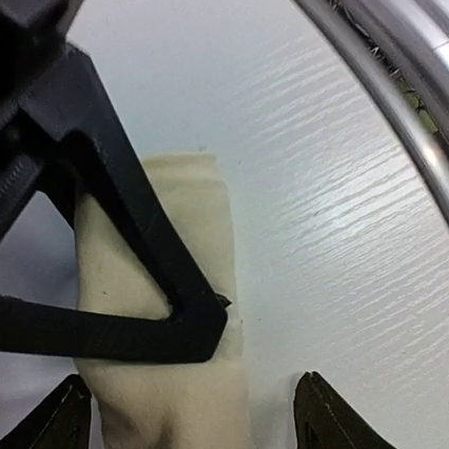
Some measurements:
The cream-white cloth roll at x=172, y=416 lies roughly 0.7 in from the fingertips.
